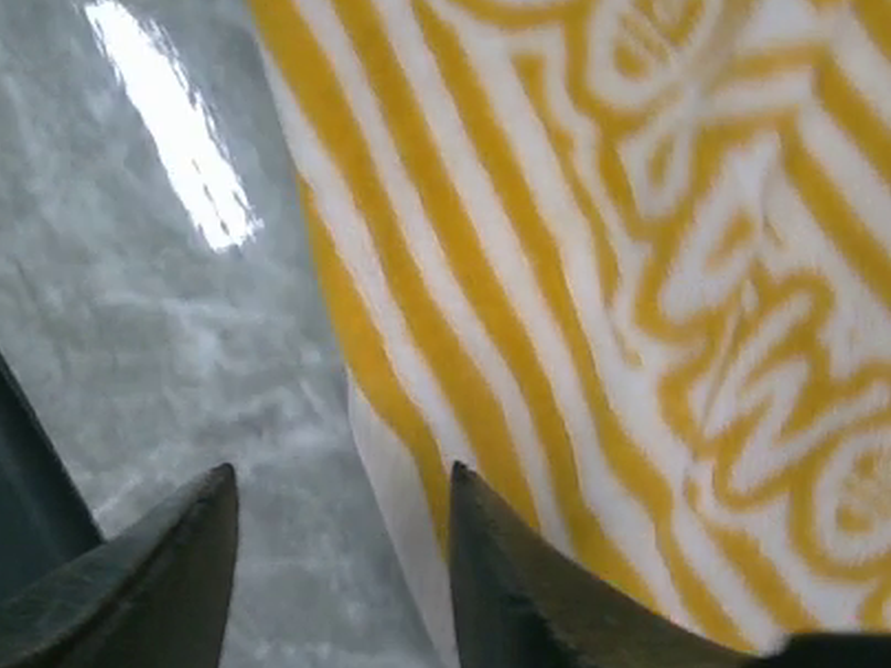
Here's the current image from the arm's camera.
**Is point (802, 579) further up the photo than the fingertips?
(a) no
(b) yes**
(a)

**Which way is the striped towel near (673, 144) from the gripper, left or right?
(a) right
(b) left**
(a)

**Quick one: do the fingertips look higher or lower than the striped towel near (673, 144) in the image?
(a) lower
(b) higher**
(a)

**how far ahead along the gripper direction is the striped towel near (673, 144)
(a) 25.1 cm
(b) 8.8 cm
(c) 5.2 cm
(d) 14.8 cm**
(b)

